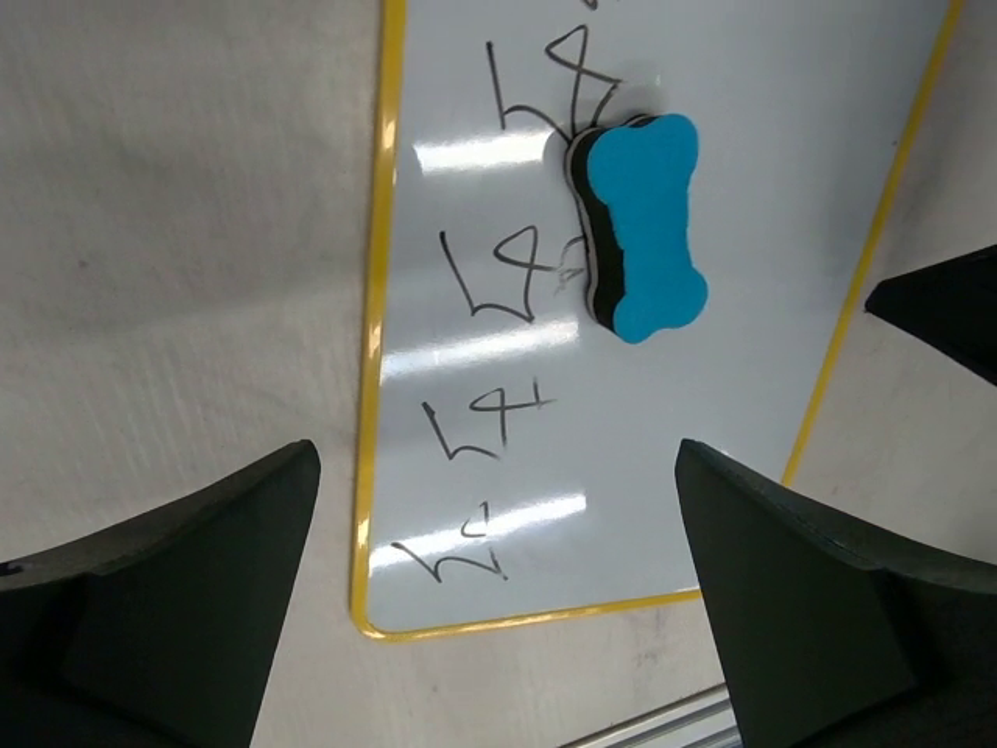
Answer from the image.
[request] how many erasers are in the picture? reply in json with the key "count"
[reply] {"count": 1}
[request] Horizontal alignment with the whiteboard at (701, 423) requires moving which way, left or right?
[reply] Right
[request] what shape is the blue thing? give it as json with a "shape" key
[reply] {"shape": "bone"}
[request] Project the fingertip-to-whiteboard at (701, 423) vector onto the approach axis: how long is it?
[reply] 7.5 cm
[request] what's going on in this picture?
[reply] a gripper's dark fingers are over a yellow-edged whiteboard with black marker scribbles and a blue-topped eraser on it.
